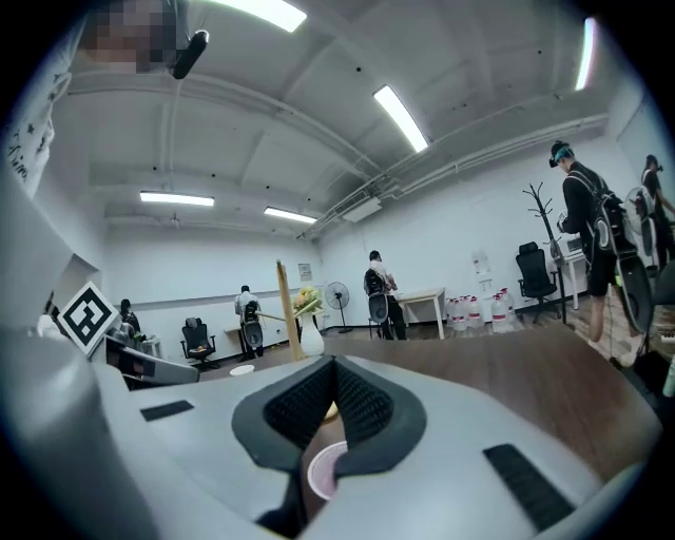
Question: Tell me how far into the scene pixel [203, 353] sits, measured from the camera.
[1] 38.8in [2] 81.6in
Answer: [2] 81.6in

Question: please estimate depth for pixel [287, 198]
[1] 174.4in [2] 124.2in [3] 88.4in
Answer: [2] 124.2in

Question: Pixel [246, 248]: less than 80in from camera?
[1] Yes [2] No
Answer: [2] No

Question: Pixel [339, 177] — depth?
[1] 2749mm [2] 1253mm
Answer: [1] 2749mm

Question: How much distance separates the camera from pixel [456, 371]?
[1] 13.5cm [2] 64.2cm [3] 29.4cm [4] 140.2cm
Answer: [3] 29.4cm

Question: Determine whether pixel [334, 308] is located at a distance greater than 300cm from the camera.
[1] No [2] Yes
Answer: [2] Yes

